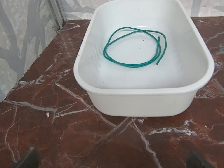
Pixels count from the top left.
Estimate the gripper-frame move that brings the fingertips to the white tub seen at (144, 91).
Roughly 1 inch to the right, 0 inches up and 3 inches forward.
